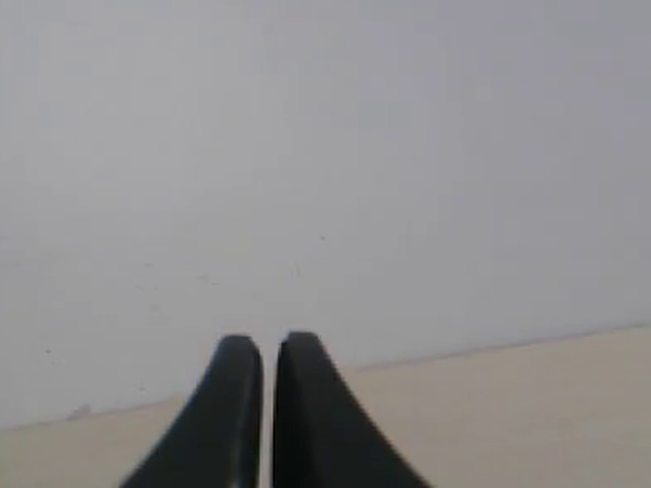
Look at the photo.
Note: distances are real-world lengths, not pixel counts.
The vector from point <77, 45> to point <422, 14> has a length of 266 mm.
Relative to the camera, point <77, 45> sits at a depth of 613 mm.
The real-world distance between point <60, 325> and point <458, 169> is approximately 363 mm.
